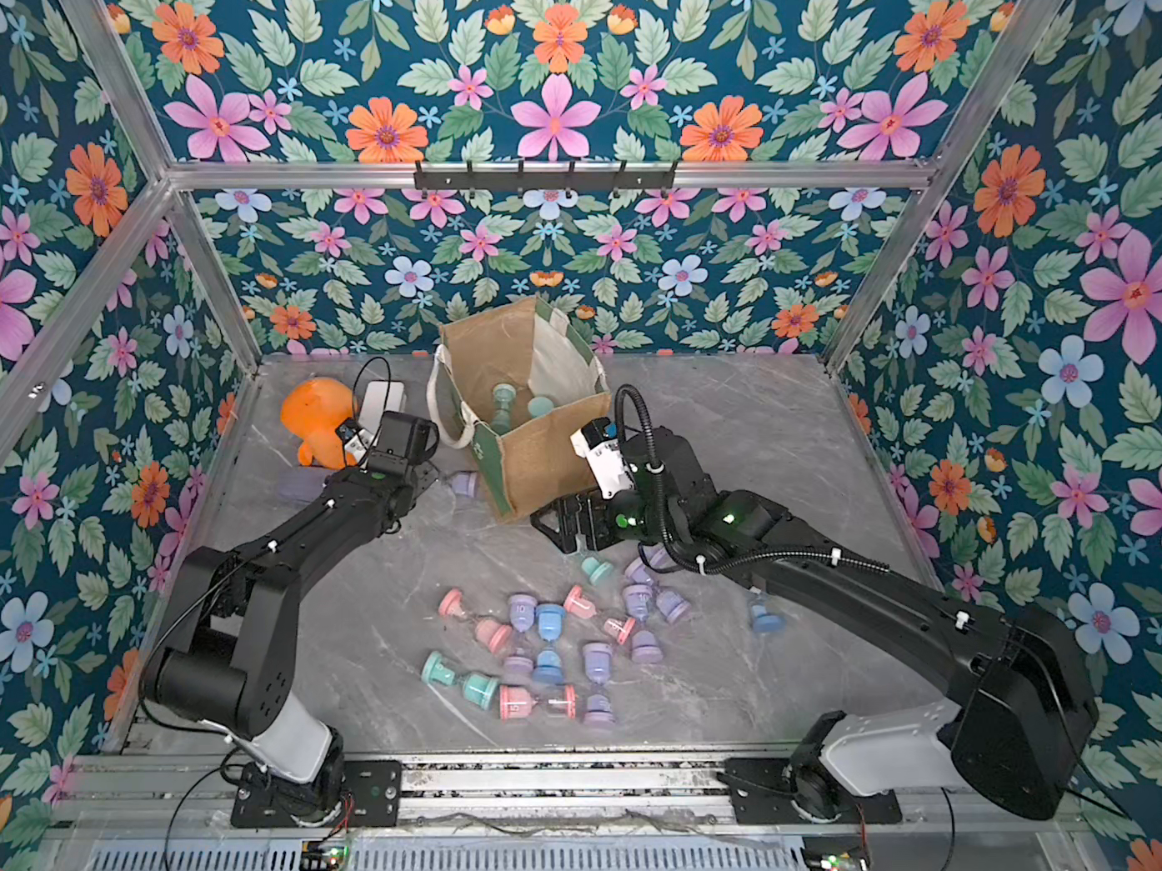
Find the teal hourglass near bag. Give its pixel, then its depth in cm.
(503, 392), 112.3 cm
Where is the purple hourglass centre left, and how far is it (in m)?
(522, 606), 0.871 m
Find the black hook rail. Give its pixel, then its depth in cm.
(645, 180), 93.5 cm
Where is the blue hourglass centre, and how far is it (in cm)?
(549, 617), 87.7 cm
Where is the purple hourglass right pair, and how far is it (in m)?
(671, 606), 0.877 m
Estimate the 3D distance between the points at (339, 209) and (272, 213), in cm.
11.3
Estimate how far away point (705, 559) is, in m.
0.57
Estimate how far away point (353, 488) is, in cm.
65.0
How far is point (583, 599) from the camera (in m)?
0.90
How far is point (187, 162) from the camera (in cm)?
94.7
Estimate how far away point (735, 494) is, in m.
0.61
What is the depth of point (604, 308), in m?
1.18
